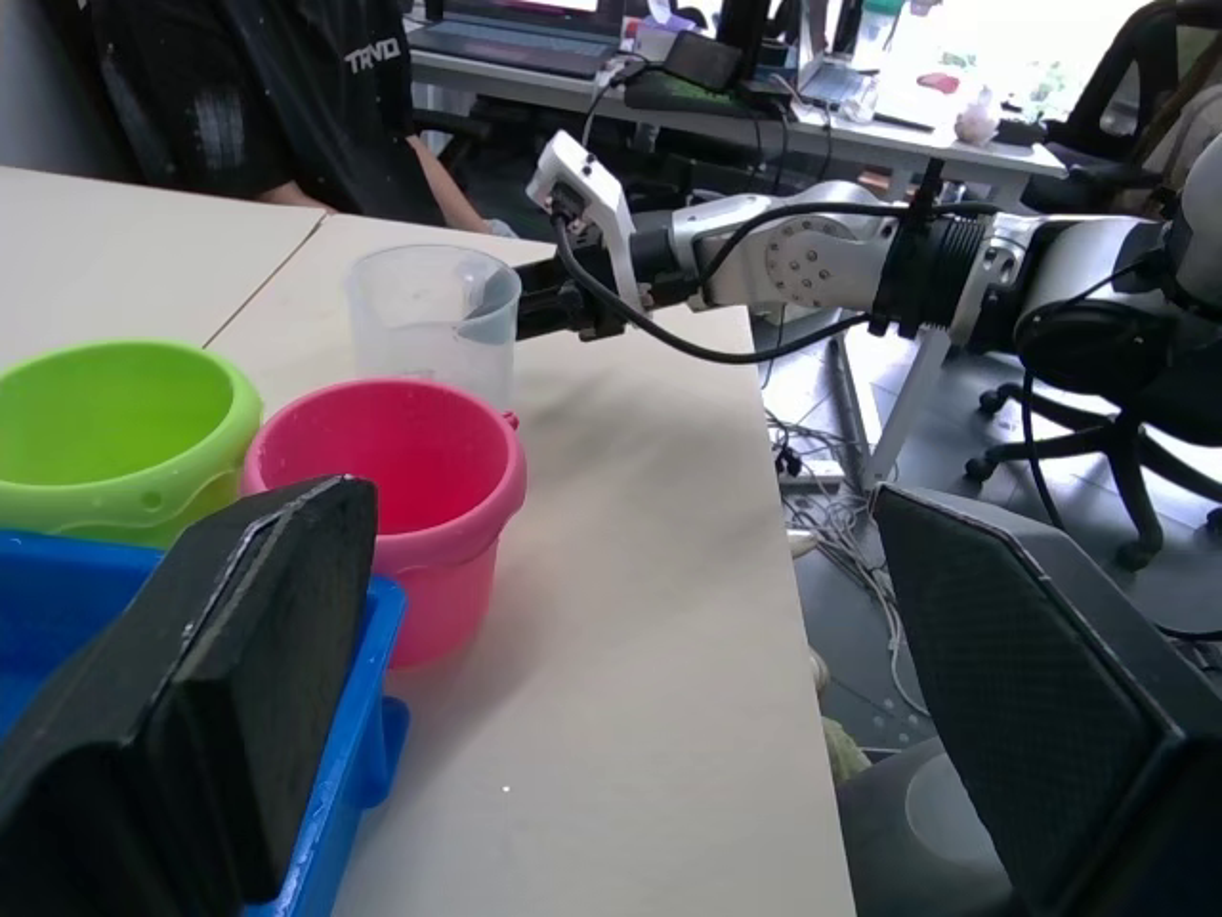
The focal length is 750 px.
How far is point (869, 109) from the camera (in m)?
1.123
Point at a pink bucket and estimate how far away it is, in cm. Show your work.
Position in the image: (443, 457)
Edges: (322, 390), (490, 588)
Apparent span = sqrt((490 - 322)**2 + (588 - 390)**2) = 260 px
True span ~ 10.5 cm
Depth = focal length * true span / apparent span = 750 * 10.5 / 260 = 30.3 cm
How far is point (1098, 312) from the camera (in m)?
0.333
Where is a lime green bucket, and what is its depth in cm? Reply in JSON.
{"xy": [163, 467], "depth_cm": 25.5}
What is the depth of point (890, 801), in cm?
37.9
